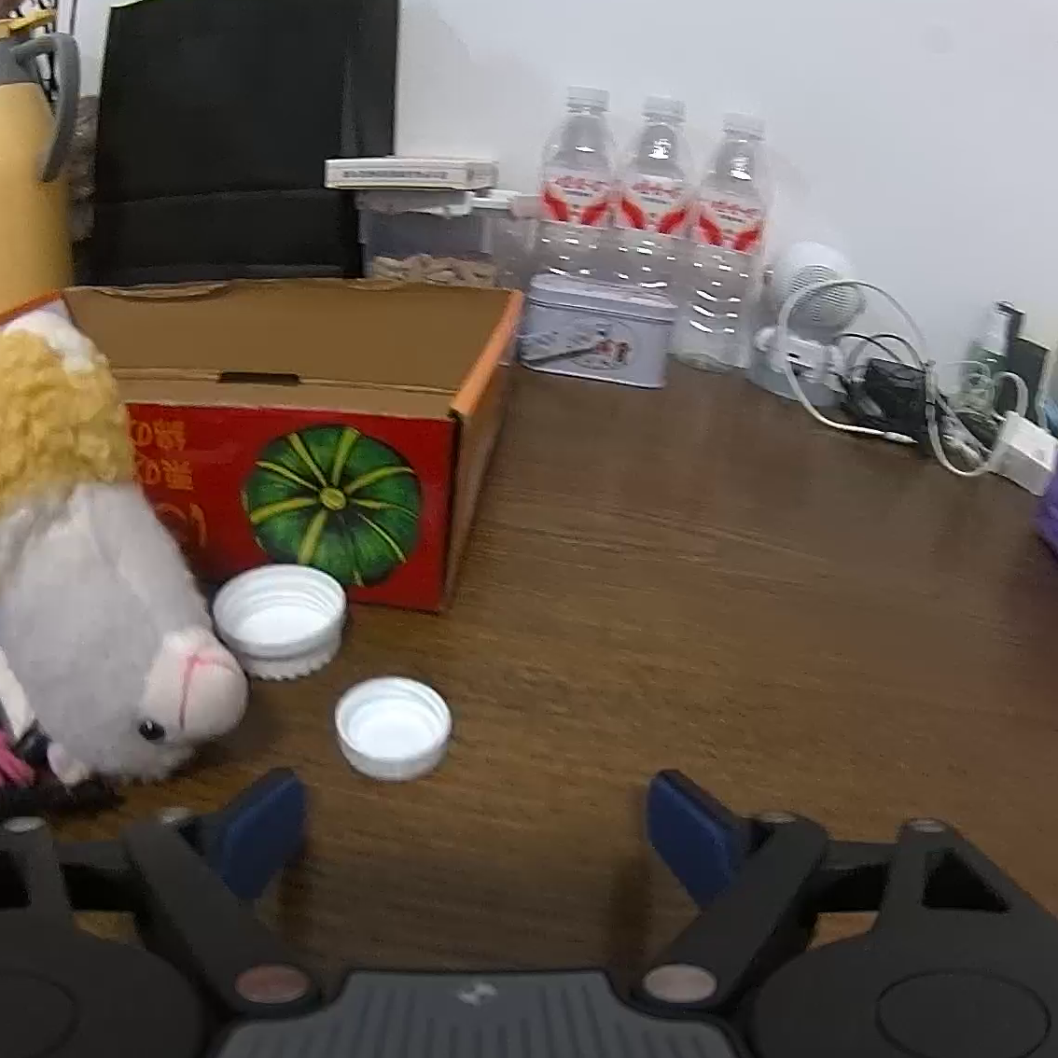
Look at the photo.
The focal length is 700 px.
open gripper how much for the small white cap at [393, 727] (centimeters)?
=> Looks like 3.1 centimeters.
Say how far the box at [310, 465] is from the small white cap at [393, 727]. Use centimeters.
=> They're about 8.5 centimeters apart.
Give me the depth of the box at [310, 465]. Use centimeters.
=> Looks like 20.5 centimeters.
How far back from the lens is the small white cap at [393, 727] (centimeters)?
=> 18.1 centimeters.
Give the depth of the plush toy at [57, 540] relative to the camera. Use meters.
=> It's about 0.123 meters away.
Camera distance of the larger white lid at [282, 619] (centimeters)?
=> 20.4 centimeters or so.
